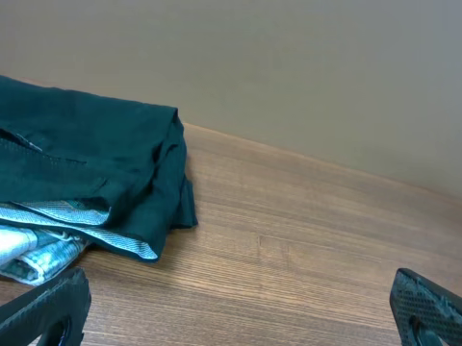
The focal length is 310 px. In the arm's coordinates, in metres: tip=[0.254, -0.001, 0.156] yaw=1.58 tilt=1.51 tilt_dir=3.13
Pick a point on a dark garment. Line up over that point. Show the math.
Dark garment: pixel (36, 143)
Spot straight below the gripper: below the picture
Offset right in the picture ≈ -0.181 m
Offset up in the picture ≈ 0.214 m
Picture right, in the arm's axes = (cos(yaw), sin(yaw)) = (cos(1.58), sin(1.58)) = (-0.009, 1.000)
Picture up, in the arm's axes = (-sin(yaw), cos(yaw)) = (-1.000, -0.009)
Move = offset right * picture right + offset up * picture up = -0.181 * (-0.009, 1.000) + 0.214 * (-1.000, -0.009) = (-0.212, -0.183) m
Goal = tip + move = (0.254, -0.001) + (-0.212, -0.183) = (0.042, -0.184) m
Length of the move = sqrt((-0.212)^2 + (-0.183)^2) = 0.280 m
Lined up before the move (within 0.02 m)? 0.280 >= 0.02, so no
